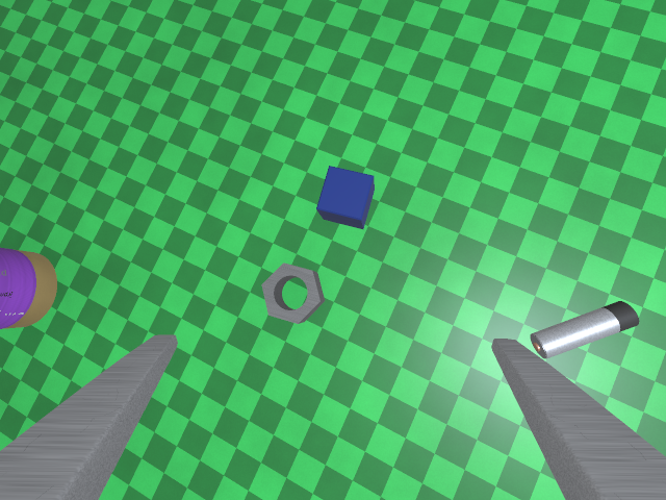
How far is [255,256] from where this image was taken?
222 mm

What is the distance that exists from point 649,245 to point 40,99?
433 millimetres

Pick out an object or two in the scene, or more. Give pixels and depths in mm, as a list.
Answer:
- nut (277, 288): 205 mm
- block (346, 197): 191 mm
- battery (584, 329): 176 mm

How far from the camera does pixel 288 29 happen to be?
24.3 centimetres

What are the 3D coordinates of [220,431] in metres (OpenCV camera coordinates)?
(-0.070, 0.113, 0.209)

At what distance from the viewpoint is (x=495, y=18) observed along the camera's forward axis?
22.3 centimetres

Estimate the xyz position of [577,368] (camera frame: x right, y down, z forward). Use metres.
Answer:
(0.136, 0.066, 0.187)

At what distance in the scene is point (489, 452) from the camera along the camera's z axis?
0.613 feet

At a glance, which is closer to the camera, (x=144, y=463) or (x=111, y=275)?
(x=144, y=463)

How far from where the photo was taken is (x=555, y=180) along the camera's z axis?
203mm

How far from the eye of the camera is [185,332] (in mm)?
221

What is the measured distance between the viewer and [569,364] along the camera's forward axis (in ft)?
0.615

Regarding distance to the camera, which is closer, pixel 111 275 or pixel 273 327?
pixel 273 327

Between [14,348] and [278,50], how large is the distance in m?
0.282

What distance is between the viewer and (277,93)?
0.237 metres

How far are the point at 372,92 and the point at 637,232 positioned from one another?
180 millimetres

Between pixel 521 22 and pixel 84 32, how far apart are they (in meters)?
0.326

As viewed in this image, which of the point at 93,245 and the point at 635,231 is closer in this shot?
the point at 635,231
